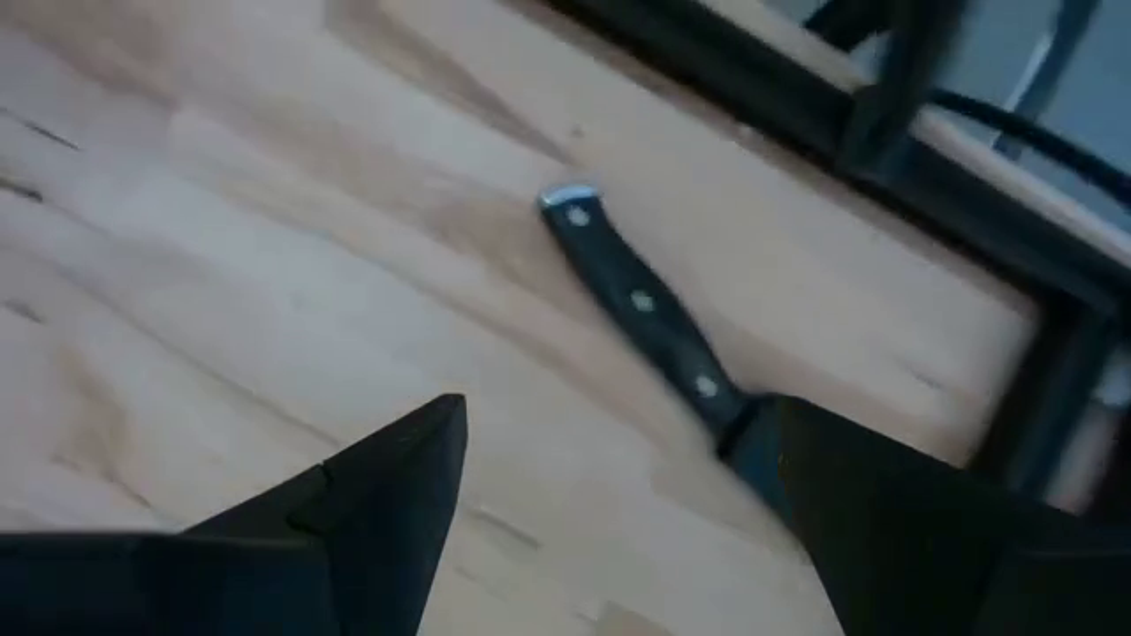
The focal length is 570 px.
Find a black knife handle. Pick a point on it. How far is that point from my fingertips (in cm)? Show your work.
Where the fingertips would meet: pixel (623, 419), depth ≈ 10.9 cm
Black knife handle: pixel (649, 315), depth ≈ 20.2 cm
Forward = object depth − fingertip depth = 20.2 − 10.9 = 9.3 cm
Right of the fingertips ≈ 1.8 cm
Down from the fingertips ≈ -2.1 cm
Total distance = √(forward² + right² + down²) = √(9.3² + 1.8² + (-2.1)²) = 9.7 cm
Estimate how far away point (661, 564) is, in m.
0.214
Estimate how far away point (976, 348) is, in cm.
22.7
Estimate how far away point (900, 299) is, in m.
0.224
